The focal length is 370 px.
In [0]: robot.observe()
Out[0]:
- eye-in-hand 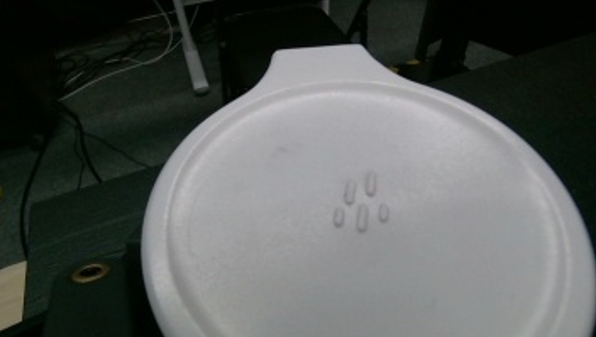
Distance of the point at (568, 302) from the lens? Looks like 61mm.
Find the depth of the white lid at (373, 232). Roughly 70mm from the viewpoint.
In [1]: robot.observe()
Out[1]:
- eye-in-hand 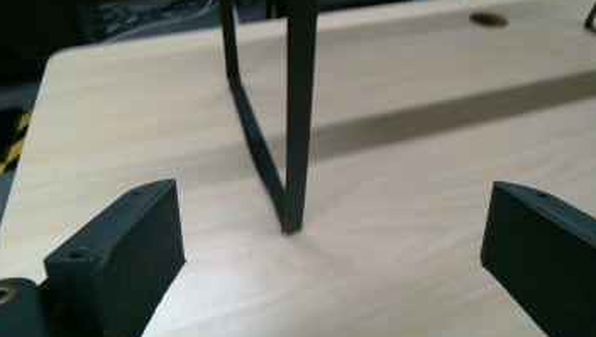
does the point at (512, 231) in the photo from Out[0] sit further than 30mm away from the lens Yes.
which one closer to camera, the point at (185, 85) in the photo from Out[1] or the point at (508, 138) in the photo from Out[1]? Looks like the point at (508, 138) in the photo from Out[1].
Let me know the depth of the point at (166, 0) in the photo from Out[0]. Estimated at 2217mm.
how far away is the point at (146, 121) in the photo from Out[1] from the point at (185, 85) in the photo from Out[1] roughly 59mm
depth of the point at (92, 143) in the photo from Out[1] 286mm.
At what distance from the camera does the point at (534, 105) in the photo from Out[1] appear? Somewhere near 333mm.
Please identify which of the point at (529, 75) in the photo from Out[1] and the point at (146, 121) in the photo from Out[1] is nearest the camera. That would be the point at (146, 121) in the photo from Out[1].
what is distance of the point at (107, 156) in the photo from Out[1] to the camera 275mm from the camera.
